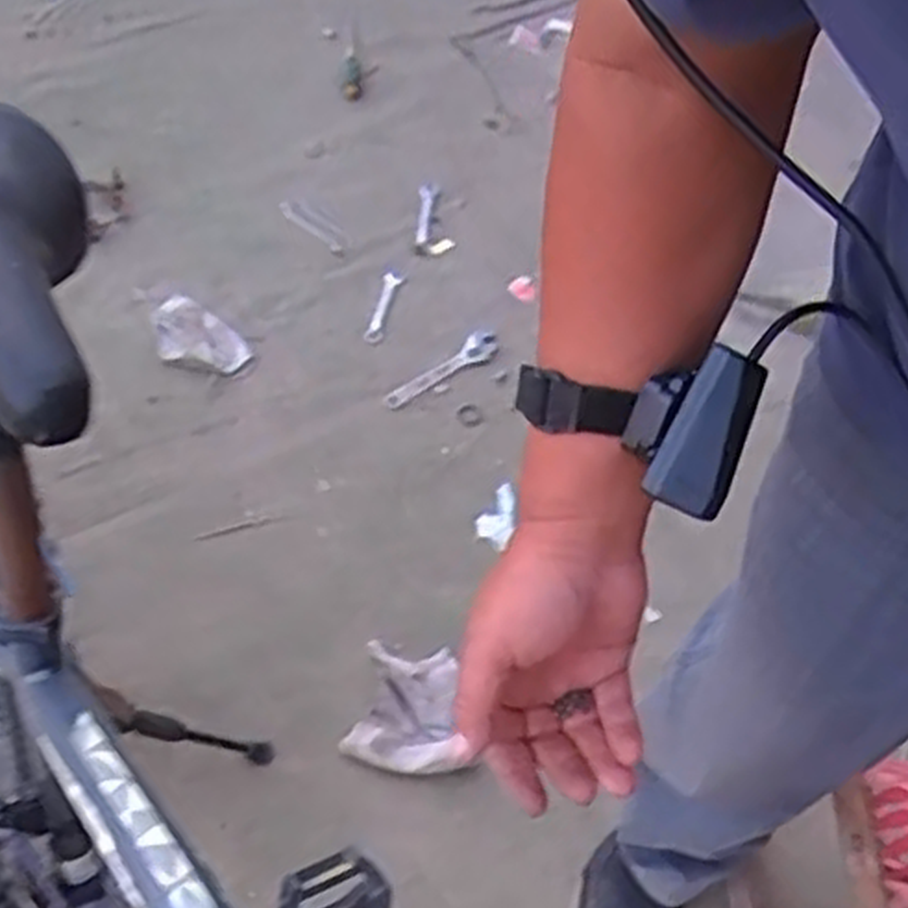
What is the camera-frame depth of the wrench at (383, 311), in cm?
148.6
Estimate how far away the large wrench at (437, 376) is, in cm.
143.9
